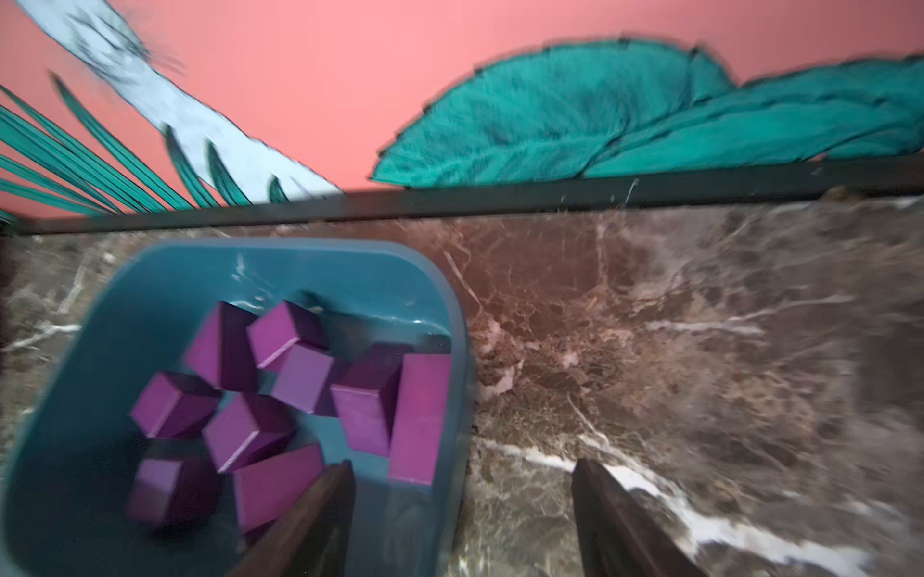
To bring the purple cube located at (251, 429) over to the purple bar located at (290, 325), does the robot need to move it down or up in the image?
up
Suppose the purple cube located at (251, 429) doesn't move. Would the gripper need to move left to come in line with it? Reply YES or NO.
YES
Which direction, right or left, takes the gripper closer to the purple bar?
left
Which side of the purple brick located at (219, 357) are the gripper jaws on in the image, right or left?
right
